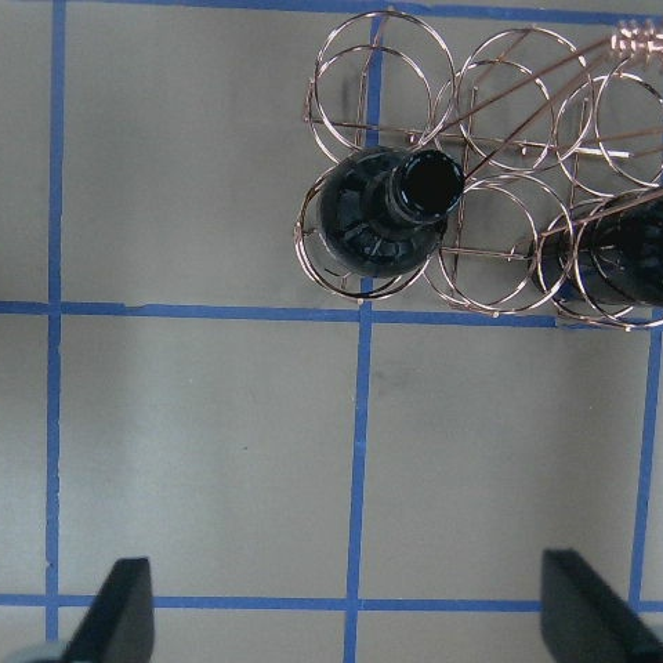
Measure the gap from the fingertips to the basket located at [497, 84]. Report lengths in m.
0.446 m
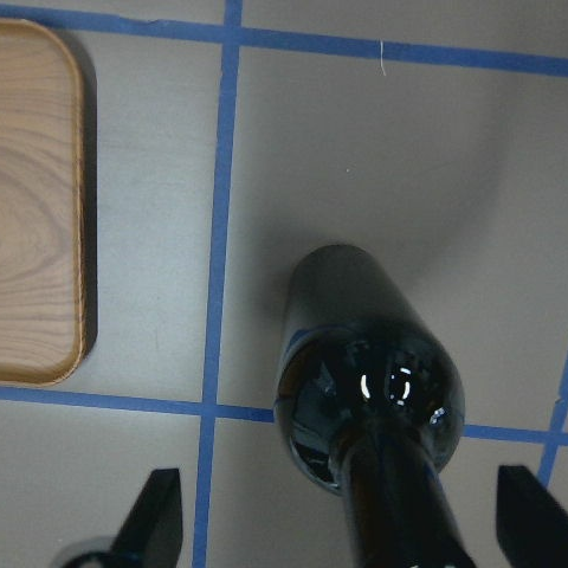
Measure the gap from the fingertips to the bottle located at [368, 356]. Report lengths in m.
0.047 m
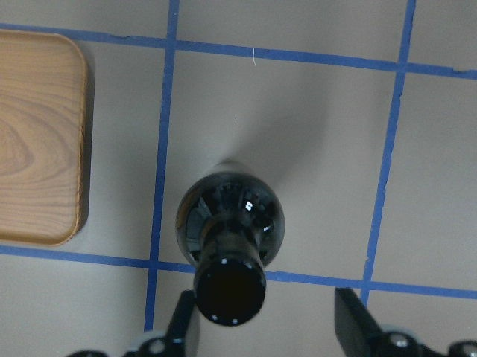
Measure the gap from the fingertips to the bottle located at [230, 223]. Report lengths in m.
0.049 m
